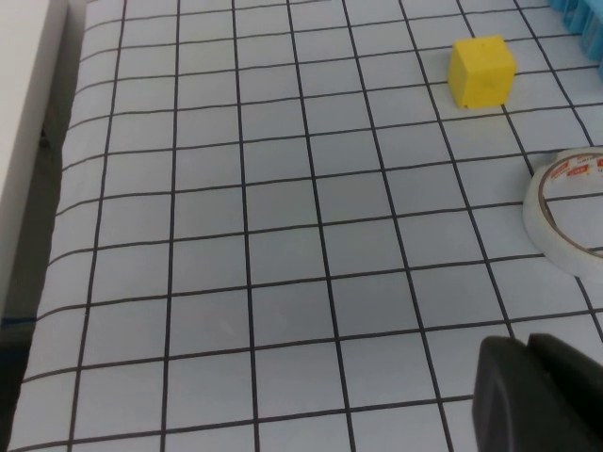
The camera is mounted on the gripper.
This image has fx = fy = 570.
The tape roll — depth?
36.2 centimetres
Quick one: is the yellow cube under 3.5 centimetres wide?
no
